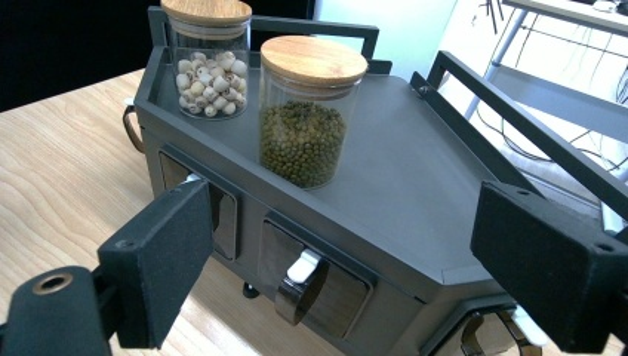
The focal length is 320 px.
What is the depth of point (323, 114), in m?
0.194
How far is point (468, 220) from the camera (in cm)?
23.4
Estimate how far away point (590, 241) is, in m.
0.064
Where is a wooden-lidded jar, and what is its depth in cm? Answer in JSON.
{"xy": [313, 68], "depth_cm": 18.3}
